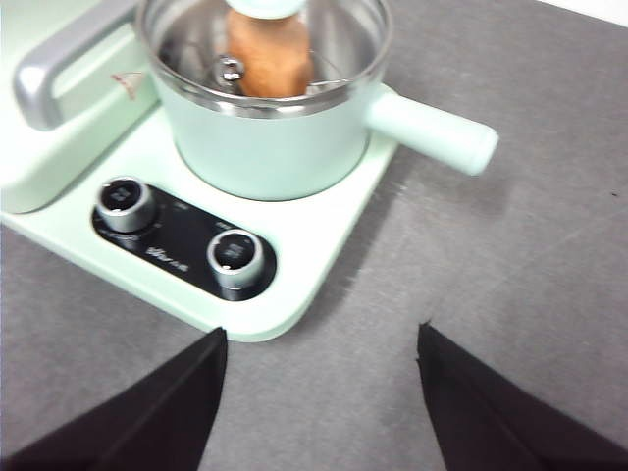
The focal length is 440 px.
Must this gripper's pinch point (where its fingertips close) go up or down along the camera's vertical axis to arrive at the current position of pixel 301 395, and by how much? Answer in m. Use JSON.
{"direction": "down", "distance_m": 0.081}

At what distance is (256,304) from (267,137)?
0.337 feet

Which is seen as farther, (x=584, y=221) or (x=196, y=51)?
(x=584, y=221)

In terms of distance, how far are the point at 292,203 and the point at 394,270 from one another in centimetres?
10.4

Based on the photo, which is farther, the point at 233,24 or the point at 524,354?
the point at 524,354

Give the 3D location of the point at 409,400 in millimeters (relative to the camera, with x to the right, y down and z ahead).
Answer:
(60, 115, 305)

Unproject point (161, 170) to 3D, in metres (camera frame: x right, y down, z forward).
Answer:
(-0.119, -0.047, 0.329)

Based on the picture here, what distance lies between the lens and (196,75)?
312mm

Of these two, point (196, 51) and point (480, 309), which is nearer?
point (196, 51)

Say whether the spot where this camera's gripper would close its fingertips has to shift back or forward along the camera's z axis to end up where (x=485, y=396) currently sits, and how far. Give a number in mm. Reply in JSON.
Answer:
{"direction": "back", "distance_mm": 40}

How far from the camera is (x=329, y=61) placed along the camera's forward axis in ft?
1.12

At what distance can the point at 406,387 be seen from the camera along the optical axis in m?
0.31

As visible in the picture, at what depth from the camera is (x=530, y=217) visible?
39.4 centimetres

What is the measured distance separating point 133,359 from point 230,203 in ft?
0.42

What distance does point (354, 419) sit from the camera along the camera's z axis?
29.7 cm

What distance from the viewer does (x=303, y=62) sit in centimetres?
29.1

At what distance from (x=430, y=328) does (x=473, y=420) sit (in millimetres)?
34

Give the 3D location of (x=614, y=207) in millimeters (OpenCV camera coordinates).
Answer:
(267, -24, 405)

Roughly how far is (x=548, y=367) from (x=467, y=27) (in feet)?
1.37

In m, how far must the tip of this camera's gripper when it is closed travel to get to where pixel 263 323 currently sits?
0.15

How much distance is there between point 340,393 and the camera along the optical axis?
0.30m

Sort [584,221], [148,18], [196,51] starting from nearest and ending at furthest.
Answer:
1. [148,18]
2. [196,51]
3. [584,221]

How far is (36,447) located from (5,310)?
316mm

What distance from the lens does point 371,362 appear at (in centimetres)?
31.8

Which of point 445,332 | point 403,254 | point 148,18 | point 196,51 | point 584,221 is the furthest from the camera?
point 584,221

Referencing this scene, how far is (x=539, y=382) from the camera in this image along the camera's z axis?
0.32m

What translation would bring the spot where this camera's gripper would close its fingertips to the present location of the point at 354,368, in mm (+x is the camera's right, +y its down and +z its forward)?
(22, 66, 192)
